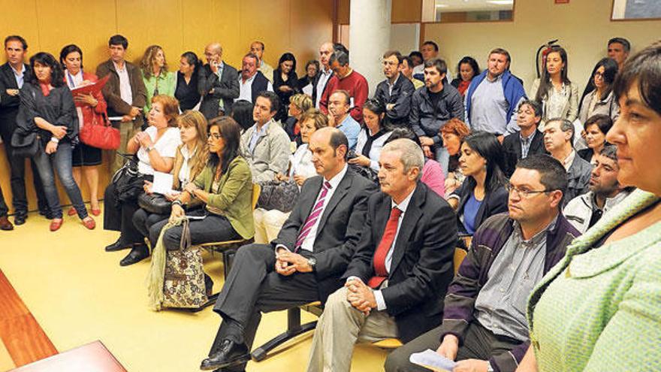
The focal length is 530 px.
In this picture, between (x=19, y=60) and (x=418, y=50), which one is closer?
(x=19, y=60)

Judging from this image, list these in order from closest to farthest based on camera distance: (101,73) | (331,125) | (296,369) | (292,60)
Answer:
(296,369), (331,125), (101,73), (292,60)

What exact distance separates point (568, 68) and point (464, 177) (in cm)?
352

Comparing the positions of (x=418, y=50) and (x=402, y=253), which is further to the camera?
(x=418, y=50)

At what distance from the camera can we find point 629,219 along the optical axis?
864 millimetres

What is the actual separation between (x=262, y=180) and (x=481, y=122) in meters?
2.22

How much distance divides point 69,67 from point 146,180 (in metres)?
2.09

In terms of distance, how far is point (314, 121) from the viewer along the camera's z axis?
4.42 m

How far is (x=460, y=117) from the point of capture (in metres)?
5.01

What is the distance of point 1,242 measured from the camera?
16.5 ft

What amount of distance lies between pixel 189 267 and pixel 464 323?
2078mm

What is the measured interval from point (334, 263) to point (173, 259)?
4.41ft

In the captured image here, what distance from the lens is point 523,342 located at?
2.18 m

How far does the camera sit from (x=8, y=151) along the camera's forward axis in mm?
5641

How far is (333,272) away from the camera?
294 centimetres

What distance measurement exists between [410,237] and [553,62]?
10.4 ft

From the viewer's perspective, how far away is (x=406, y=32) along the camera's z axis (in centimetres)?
818

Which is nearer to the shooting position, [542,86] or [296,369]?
[296,369]

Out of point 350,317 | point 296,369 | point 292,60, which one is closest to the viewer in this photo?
point 350,317

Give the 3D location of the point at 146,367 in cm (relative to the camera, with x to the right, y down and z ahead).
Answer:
(-105, 104, 305)

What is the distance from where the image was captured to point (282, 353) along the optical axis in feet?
10.6

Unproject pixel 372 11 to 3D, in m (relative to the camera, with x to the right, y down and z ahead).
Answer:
(0.49, -2.02, 6.16)

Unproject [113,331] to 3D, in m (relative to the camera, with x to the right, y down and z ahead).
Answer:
(-1.41, 0.95, 3.46)
